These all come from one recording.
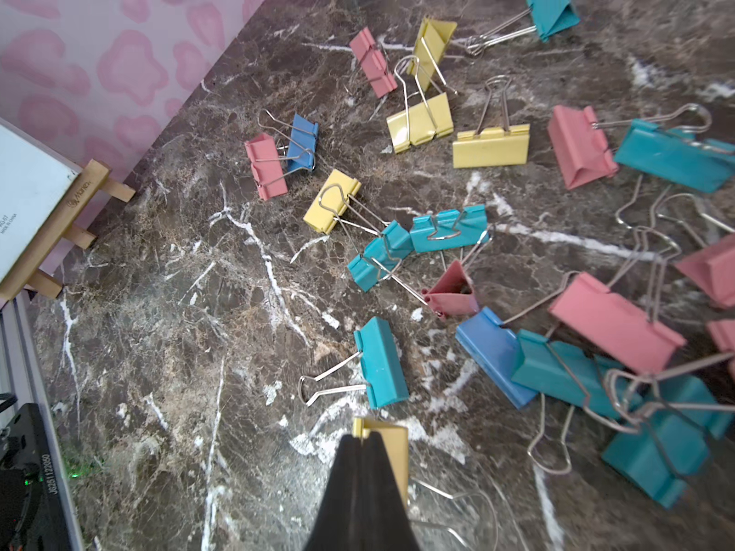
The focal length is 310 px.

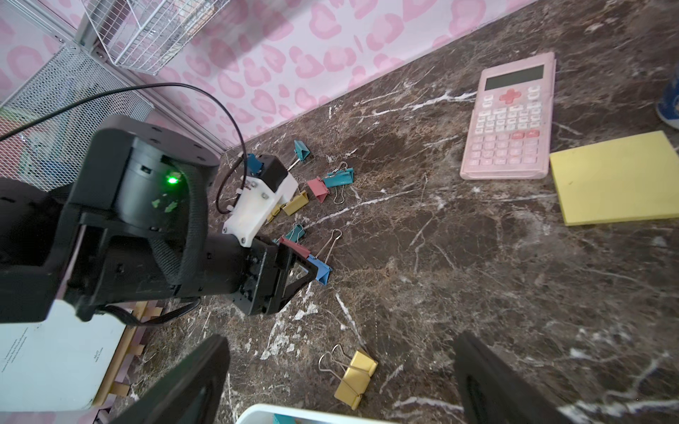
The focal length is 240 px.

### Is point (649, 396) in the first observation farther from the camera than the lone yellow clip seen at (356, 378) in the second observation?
no

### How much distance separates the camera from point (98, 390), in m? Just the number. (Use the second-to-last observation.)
0.309

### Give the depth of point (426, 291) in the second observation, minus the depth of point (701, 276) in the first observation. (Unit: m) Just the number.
0.106

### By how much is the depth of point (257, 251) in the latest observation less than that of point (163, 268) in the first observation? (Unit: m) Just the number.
0.108

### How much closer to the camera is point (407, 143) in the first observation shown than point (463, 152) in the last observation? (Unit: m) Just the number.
0.052

